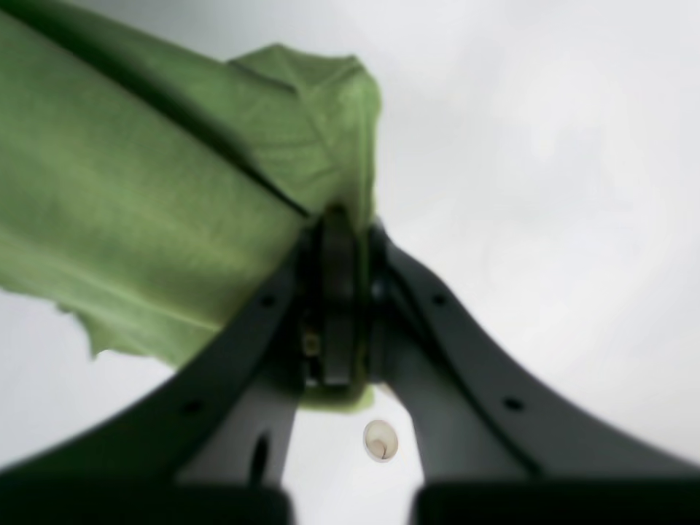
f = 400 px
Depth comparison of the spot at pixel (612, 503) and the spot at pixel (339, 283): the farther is the spot at pixel (339, 283).
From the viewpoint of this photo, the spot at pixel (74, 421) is 492 mm away.
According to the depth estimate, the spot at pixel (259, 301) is 84 mm from the camera.
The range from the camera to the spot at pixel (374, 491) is 603 mm.
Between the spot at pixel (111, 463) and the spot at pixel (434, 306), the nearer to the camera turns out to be the spot at pixel (111, 463).
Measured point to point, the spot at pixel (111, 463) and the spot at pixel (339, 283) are 56 mm apart.
